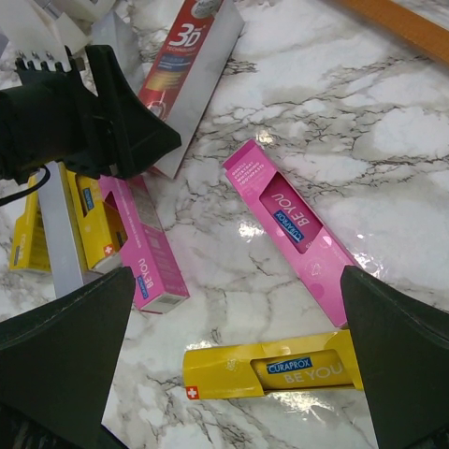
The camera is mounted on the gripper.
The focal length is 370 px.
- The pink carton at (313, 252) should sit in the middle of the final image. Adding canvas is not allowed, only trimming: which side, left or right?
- Left.
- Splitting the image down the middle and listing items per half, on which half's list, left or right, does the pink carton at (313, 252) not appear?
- Left.
